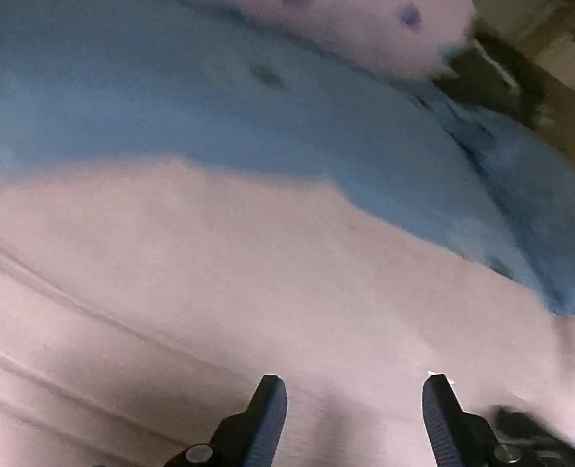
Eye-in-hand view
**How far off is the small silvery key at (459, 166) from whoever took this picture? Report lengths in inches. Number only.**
no small silvery key in this image

